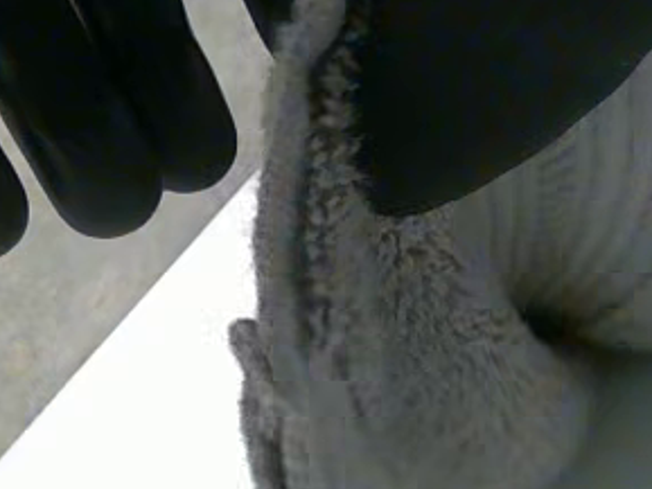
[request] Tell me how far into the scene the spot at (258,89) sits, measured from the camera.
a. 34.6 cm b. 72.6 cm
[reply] b.
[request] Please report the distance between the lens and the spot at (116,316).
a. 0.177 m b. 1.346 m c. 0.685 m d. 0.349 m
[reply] c.
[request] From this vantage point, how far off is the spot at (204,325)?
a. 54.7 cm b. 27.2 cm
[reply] a.
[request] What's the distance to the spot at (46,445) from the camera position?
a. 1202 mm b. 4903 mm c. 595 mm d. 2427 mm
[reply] c.
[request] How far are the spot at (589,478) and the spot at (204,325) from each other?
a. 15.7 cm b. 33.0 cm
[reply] b.
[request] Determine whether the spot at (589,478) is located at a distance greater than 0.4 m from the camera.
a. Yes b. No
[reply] b.
